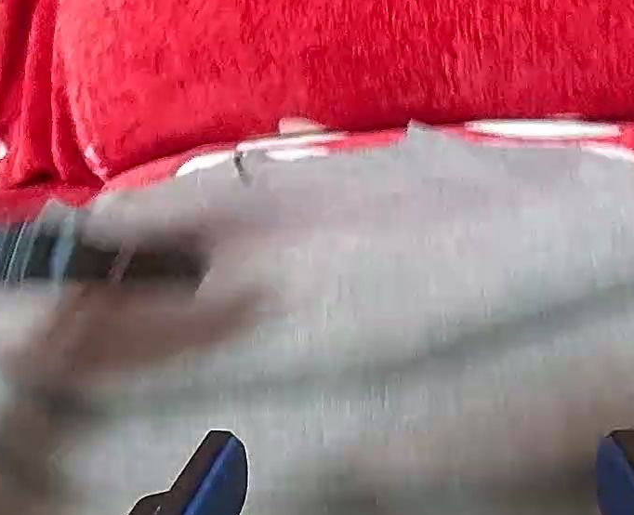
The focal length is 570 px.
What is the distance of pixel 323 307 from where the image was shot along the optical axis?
237 millimetres

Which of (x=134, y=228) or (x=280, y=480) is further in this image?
(x=134, y=228)

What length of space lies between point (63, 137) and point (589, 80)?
1.638ft

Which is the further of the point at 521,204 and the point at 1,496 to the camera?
the point at 521,204

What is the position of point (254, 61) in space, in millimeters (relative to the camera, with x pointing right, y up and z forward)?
(-48, 138, 389)

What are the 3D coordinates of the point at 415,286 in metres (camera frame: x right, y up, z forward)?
(0.040, -0.012, 0.229)

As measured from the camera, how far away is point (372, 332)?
215 millimetres

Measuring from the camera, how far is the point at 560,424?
0.152 metres

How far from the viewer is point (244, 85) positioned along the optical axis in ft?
1.337

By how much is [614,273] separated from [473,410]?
79 millimetres

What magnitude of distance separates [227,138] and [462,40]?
220 millimetres

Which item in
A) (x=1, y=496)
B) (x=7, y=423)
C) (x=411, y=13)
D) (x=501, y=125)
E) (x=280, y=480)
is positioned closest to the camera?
(x=280, y=480)

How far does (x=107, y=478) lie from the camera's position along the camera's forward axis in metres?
0.196

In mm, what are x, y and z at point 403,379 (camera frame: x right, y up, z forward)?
(29, -41, 189)

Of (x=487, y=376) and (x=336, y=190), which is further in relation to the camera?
(x=336, y=190)

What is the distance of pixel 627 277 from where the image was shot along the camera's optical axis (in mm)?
188

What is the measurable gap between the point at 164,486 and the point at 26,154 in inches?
20.08

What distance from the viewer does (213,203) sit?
1.181ft

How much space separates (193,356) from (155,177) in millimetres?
268

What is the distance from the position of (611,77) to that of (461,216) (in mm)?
142

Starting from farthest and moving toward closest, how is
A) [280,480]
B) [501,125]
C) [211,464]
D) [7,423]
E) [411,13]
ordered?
1. [501,125]
2. [411,13]
3. [7,423]
4. [280,480]
5. [211,464]

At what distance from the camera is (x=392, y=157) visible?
0.337 meters

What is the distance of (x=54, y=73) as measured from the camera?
512 millimetres
